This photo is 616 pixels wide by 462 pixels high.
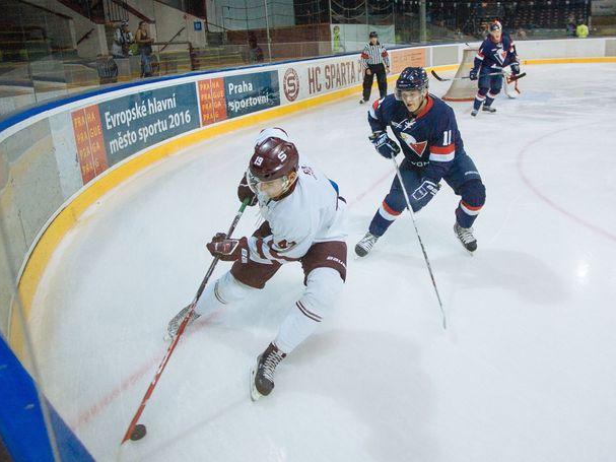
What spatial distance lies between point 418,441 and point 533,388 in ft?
1.85

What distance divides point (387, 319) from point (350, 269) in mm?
630

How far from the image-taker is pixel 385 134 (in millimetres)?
3187

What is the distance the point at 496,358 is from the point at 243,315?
120cm

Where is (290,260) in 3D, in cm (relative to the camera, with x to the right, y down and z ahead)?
(-7, 12, 216)

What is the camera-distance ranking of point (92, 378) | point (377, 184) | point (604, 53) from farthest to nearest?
point (604, 53)
point (377, 184)
point (92, 378)

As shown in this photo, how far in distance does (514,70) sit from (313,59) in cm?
354

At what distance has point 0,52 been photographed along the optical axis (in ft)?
10.9

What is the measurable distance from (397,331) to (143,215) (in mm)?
2468

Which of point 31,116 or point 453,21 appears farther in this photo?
point 453,21

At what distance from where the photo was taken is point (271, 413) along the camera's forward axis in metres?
1.94

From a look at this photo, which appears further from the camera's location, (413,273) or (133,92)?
(133,92)

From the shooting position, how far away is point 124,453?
177 cm

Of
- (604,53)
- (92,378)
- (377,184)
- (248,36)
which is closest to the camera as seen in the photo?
(92,378)

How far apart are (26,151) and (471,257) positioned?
2.78 meters

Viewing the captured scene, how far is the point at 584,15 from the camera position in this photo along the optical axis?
55.5 ft

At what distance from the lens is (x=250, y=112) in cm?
800

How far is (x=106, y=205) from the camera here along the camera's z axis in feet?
14.4

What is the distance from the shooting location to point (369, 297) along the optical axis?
281 centimetres

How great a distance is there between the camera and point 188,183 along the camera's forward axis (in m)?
5.04

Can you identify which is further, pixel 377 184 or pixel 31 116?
pixel 377 184

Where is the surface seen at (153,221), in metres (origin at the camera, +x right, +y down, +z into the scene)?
(-1.18, -0.07, 4.00)

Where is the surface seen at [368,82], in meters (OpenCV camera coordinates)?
(1.13, -2.76, 9.82)
